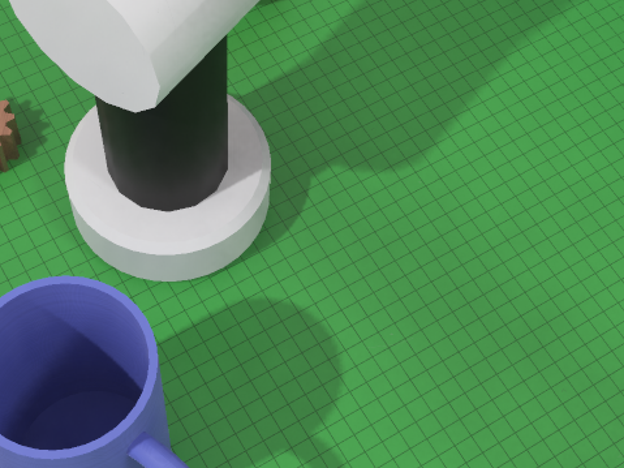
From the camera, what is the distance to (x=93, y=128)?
21.70 inches

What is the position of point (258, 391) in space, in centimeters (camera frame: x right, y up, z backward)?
(-2.3, -6.9, -53.5)

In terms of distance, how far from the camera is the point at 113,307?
0.437 meters

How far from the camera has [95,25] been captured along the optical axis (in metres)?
0.401

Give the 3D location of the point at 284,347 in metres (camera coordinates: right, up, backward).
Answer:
(-0.012, -0.051, -0.545)

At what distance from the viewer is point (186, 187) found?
0.519 metres

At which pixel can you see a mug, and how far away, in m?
[73,394], 0.525 m

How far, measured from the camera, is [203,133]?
49.1 cm

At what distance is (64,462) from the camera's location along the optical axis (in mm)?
405

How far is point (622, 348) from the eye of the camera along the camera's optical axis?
55.4cm

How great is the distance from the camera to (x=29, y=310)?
441 millimetres
